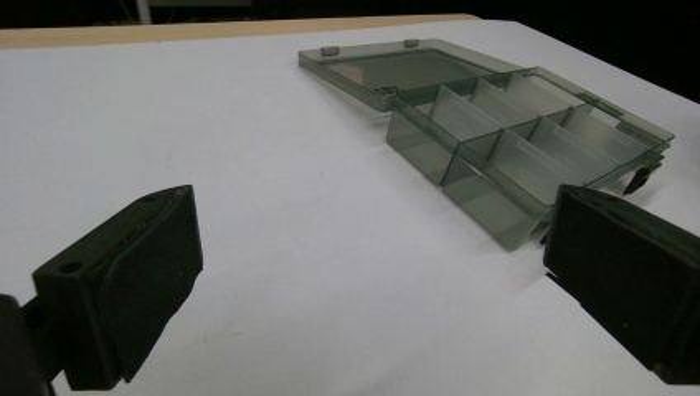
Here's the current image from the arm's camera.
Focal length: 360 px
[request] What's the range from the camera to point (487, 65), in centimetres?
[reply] 44.0 centimetres.
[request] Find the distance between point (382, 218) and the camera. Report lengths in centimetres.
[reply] 22.3 centimetres.
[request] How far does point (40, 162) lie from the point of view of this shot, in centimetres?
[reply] 20.6 centimetres.
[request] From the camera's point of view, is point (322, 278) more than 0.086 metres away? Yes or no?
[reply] Yes.
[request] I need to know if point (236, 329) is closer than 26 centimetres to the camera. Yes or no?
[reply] Yes.
